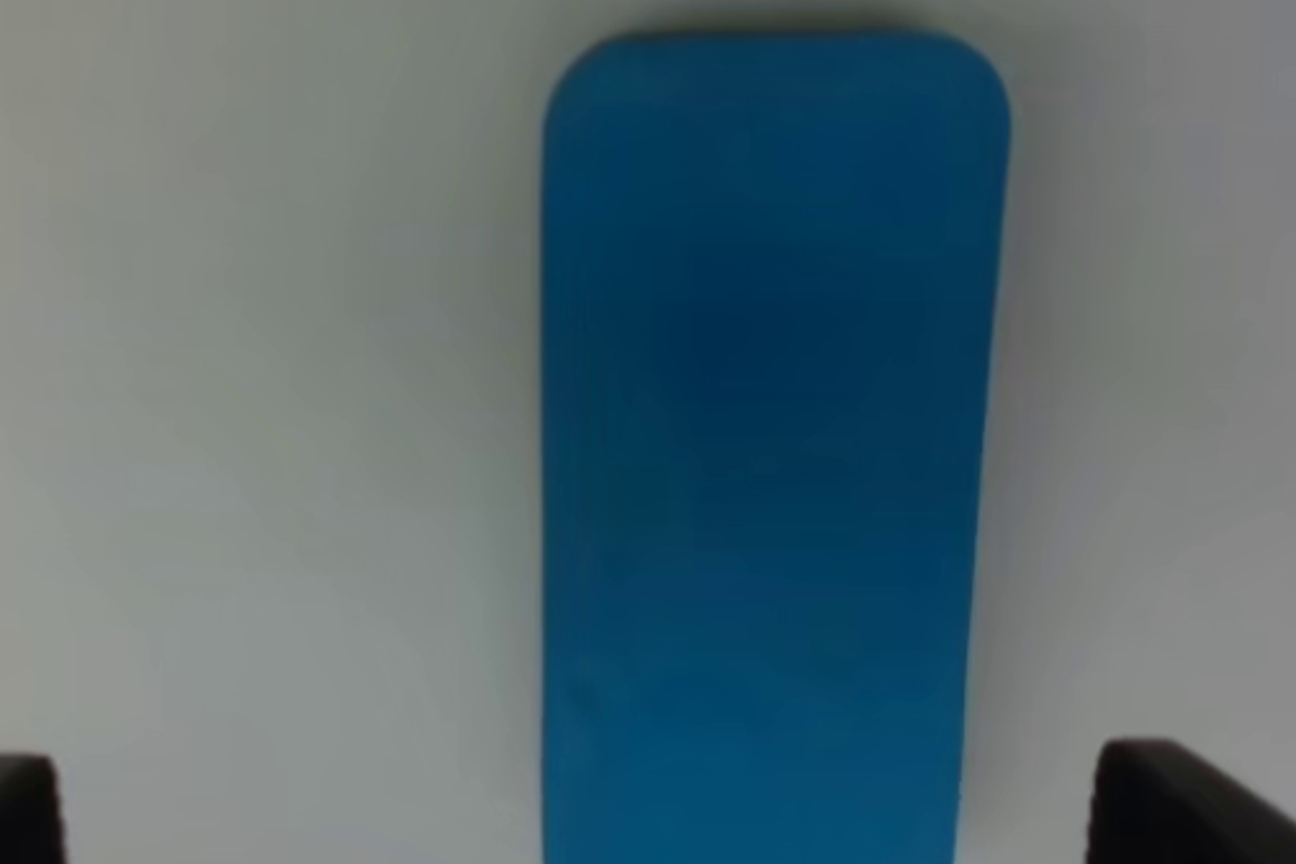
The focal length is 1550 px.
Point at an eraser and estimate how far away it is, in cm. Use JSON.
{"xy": [775, 474], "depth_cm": 17.6}
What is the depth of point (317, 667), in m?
0.205
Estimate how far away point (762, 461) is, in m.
0.175
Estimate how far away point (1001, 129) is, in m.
0.166
